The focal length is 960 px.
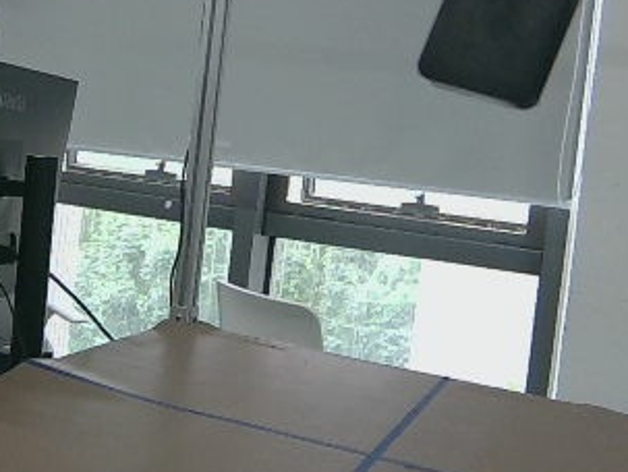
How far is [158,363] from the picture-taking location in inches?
45.70

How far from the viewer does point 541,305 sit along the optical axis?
2643 millimetres

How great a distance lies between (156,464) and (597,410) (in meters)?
0.631

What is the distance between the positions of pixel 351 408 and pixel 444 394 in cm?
18.1

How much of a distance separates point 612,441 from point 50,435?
2.006ft

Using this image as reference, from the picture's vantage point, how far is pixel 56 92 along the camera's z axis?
1337 mm

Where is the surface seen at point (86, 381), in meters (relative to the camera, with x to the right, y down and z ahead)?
(-0.246, 0.158, 1.035)

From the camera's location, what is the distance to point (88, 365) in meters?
1.101

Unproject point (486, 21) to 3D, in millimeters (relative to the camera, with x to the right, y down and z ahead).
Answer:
(30, -38, 172)

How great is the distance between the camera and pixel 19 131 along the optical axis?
1.233 m

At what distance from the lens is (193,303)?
140.7cm

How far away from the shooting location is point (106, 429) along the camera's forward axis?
891 mm

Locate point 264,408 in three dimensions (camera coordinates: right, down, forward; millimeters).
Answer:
(-53, 181, 1029)

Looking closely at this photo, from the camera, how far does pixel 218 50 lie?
1375 millimetres

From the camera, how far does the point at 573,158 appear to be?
2.453 metres
